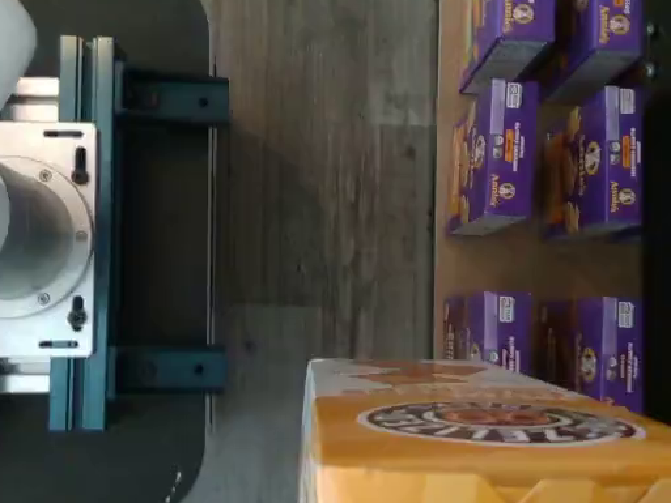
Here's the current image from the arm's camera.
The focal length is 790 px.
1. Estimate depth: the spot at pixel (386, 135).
Depth: 108.0 centimeters.
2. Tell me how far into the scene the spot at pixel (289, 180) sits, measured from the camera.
106.6 centimeters.
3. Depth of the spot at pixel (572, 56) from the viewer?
I'd say 88.8 centimeters.
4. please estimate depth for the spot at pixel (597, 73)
Close to 89.1 centimeters.
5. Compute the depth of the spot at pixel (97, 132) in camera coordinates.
I'd estimate 64.8 centimeters.
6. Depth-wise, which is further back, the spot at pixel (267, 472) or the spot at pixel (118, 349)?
I'd go with the spot at pixel (267, 472).
